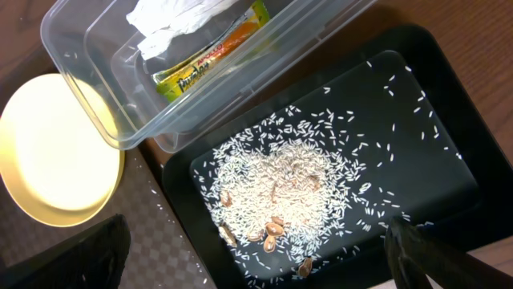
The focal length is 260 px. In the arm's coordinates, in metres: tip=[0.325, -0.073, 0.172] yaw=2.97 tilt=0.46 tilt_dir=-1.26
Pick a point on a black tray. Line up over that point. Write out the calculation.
Black tray: at (467, 209)
Spot straight below the gripper: (293, 173)
Gap right in the picture ≈ 0.157 m
Gap up in the picture ≈ -0.028 m
Picture right, in the arm's axes = (cos(yaw), sin(yaw)) = (cos(2.97), sin(2.97)) = (-0.985, 0.171)
Picture up, in the arm's axes = (-sin(yaw), cos(yaw)) = (-0.171, -0.985)
Move = gap right × picture right + gap up × picture up = 0.157 × (-0.985, 0.171) + (-0.028) × (-0.171, -0.985) = (-0.150, 0.054) m
New position = tip + move = (0.325, -0.073) + (-0.150, 0.054) = (0.175, -0.019) m
Distance to move = √((-0.150)² + 0.054²) = 0.159 m
Lined up to begin with (within 0.02 m)? 0.159 ≥ 0.02, so no
